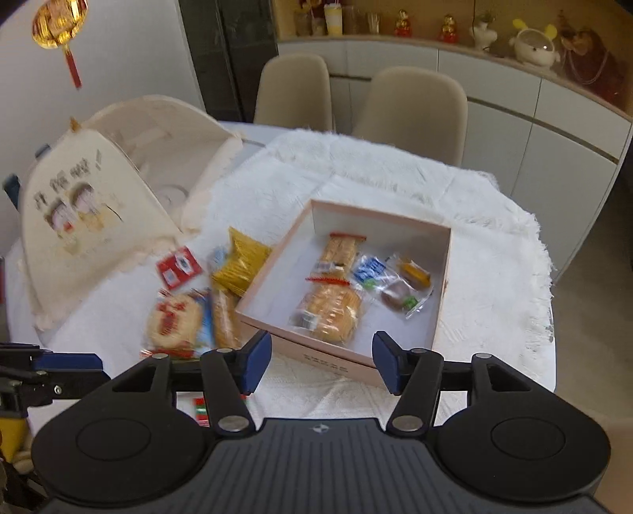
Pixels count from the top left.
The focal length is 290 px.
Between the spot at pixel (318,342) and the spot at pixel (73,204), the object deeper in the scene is the spot at pixel (73,204).
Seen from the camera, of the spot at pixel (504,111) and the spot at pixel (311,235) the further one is the spot at pixel (504,111).
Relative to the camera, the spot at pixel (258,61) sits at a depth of 140 centimetres.
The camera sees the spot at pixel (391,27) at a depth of 105 centimetres.
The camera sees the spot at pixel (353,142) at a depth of 64 centimetres.
